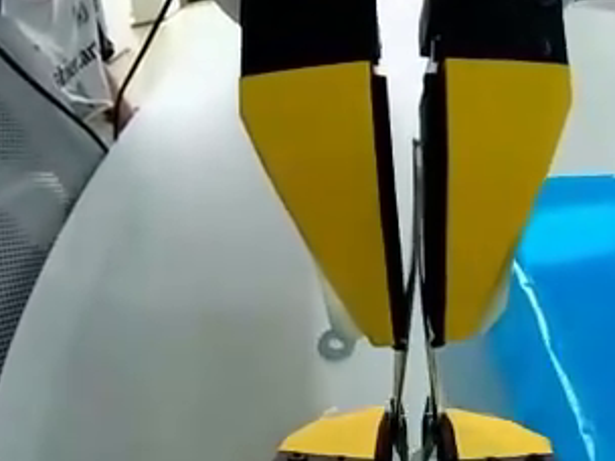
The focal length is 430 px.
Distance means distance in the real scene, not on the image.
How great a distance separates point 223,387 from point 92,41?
33.48 inches

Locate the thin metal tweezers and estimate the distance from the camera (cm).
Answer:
(409, 310), 7.2 cm

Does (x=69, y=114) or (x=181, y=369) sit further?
(x=69, y=114)

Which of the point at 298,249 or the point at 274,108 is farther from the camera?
the point at 298,249

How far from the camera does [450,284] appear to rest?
65mm

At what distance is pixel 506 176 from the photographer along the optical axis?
0.193ft

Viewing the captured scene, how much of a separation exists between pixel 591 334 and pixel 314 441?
143 mm

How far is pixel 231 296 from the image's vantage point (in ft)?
0.680

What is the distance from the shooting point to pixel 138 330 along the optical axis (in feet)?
0.649

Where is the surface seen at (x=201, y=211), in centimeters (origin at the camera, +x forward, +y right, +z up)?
(26.0, -6.6, 1.1)

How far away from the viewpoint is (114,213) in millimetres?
269

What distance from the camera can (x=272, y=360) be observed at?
17.9 cm

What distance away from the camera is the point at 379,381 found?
164 mm

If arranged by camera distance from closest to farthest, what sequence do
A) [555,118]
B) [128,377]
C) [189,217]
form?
[555,118] < [128,377] < [189,217]

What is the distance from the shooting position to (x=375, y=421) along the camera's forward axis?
9.5cm

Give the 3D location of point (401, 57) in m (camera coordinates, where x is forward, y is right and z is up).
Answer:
(0.419, 0.092, 0.183)

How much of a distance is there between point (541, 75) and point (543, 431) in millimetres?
121

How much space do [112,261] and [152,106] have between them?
209mm
